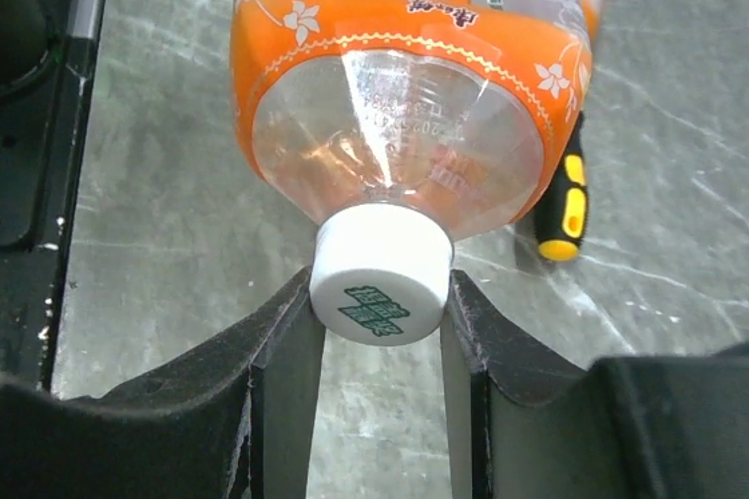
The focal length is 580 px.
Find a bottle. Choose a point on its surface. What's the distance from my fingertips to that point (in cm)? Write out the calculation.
Where the fingertips would meet: at (385, 283), depth ≈ 14.9 cm
Bottle: at (411, 39), depth ≈ 14.0 cm
Forward = object depth - fingertip depth = 14.0 - 14.9 = -0.9 cm
Right of the fingertips ≈ 0.7 cm
Down from the fingertips ≈ -6.0 cm
Straight-line distance = sqrt(forward^2 + right^2 + down^2) = sqrt((-0.9)^2 + 0.7^2 + (-6.0)^2) = 6.1 cm
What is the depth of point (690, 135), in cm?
40.1
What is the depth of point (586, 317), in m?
0.325
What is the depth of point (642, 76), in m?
0.410
